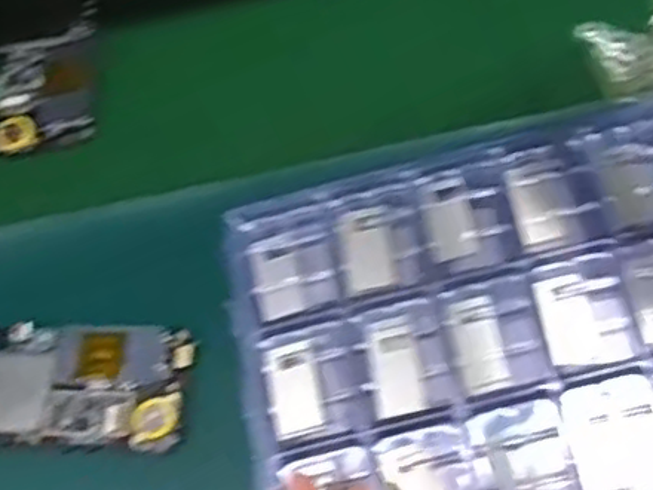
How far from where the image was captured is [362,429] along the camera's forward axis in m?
0.415

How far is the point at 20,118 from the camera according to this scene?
22.54 inches

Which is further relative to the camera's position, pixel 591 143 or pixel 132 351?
pixel 132 351

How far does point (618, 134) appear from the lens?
42.7cm

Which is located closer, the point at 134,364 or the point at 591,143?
the point at 591,143

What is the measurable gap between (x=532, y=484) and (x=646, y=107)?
8.20 inches

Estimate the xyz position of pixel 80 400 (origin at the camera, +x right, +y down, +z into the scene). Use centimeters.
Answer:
(-12.3, 8.2, 49.0)

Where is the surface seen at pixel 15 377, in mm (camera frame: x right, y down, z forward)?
(-156, 71, 501)

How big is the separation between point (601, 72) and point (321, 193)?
0.565 ft

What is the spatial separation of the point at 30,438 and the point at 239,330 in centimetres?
12.4

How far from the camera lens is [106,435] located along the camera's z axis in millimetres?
477

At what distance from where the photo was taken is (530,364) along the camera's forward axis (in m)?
0.400

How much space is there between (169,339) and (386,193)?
0.140 meters

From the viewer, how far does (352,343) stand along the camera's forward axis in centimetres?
43.3

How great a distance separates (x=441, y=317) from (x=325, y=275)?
0.066 metres

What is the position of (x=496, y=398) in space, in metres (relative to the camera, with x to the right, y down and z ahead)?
(0.082, 0.075, 0.400)

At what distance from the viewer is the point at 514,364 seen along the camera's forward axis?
40.2cm

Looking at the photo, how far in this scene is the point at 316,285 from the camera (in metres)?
0.450

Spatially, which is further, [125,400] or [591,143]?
[125,400]

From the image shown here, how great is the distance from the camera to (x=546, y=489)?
38.6 centimetres

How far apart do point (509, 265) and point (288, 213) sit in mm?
122
